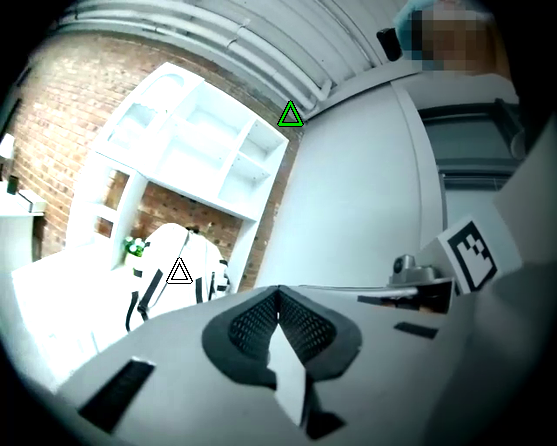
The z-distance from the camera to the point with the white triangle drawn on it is 41.3cm.
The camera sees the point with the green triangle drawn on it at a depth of 126.8cm.
